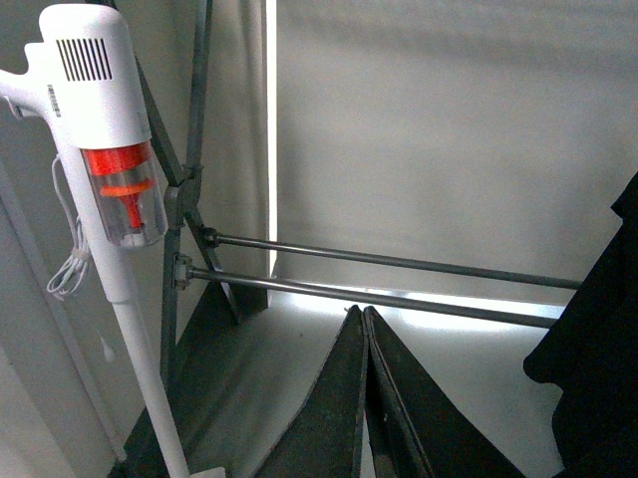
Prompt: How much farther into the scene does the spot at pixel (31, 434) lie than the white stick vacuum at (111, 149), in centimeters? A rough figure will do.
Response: 22 centimeters

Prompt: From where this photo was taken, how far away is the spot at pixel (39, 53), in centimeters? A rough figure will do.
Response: 45 centimeters

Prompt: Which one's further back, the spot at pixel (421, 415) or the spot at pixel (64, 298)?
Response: the spot at pixel (64, 298)

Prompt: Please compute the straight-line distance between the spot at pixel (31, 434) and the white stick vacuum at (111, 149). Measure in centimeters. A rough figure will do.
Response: 58 centimeters

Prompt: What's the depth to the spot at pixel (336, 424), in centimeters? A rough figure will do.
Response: 6 centimeters

